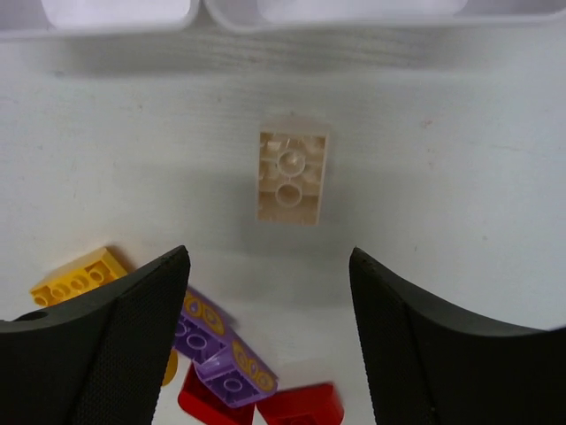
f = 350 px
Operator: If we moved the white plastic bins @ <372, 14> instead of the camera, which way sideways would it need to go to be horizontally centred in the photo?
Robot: Left
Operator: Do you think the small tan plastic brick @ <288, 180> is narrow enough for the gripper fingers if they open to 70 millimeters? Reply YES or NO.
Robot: YES
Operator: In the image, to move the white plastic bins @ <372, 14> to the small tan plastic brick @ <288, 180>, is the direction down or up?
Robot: Down
